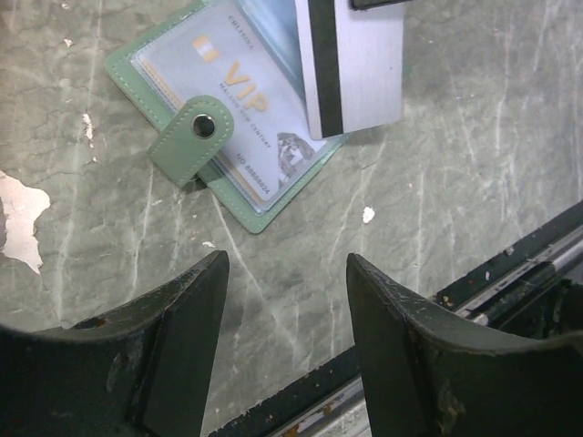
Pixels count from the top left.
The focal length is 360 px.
Facing the camera, which way do I nudge the white credit card located at x=351, y=47 so it gets nearer the thin silver plastic credit card located at x=213, y=55, my right or left?
Answer:
right
To drag the white credit card located at x=351, y=47 away from the thin silver plastic credit card located at x=213, y=55, should I pull it rightward in the picture?
Answer:
yes
